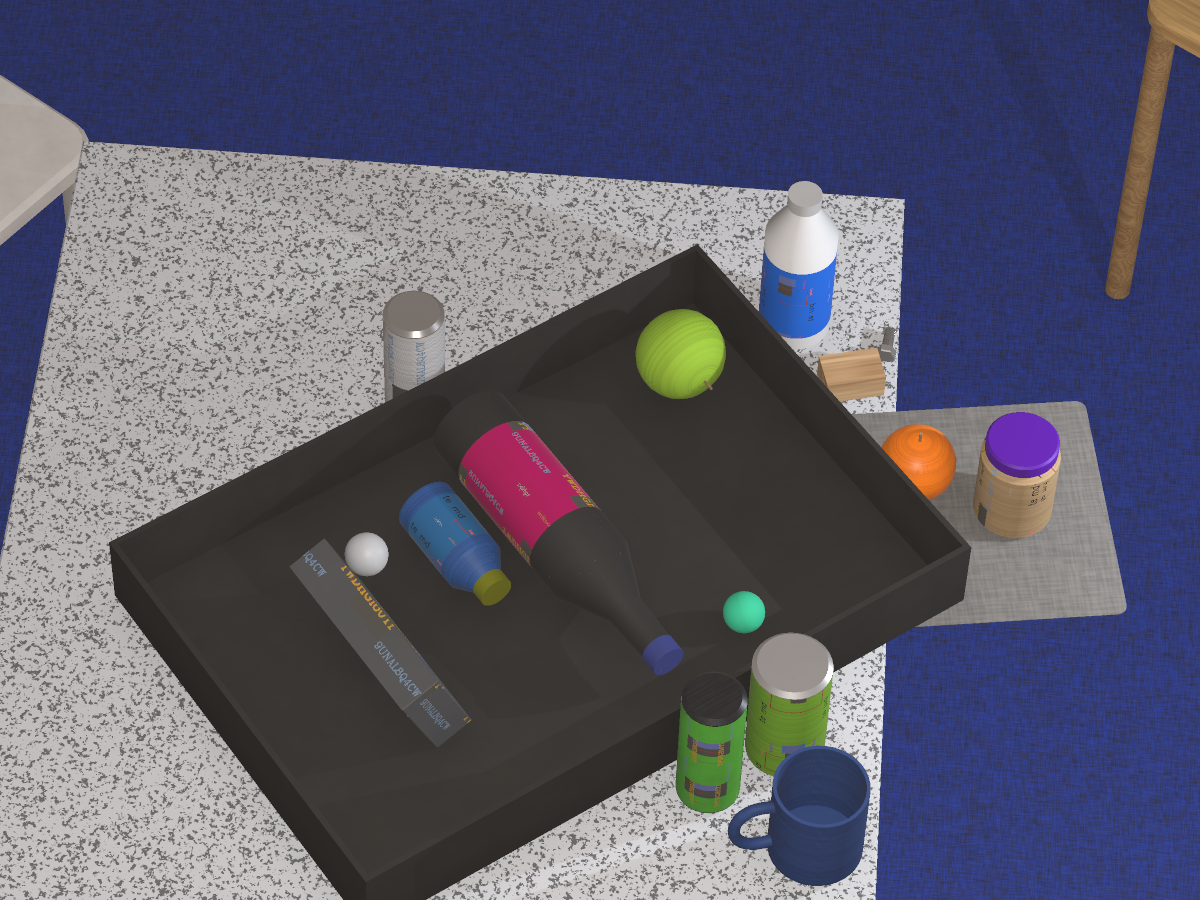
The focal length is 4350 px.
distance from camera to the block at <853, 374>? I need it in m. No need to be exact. about 3.8 meters
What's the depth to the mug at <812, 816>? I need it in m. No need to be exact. about 3.6 meters
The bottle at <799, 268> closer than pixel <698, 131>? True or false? true
